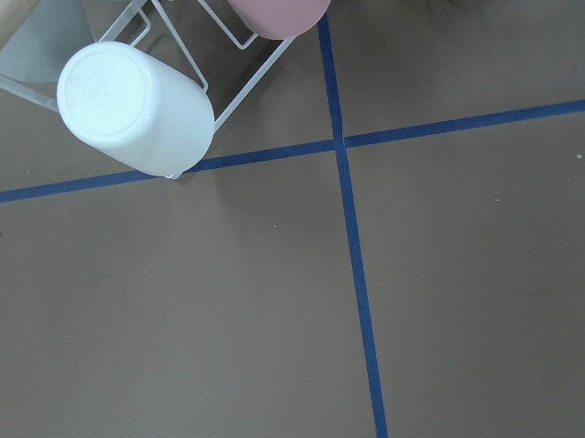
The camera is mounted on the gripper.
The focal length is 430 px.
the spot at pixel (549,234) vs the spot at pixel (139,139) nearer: The spot at pixel (139,139)
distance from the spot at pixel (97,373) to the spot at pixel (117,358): 0.025 m
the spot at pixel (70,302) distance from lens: 0.406 m
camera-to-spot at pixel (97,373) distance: 0.404 m
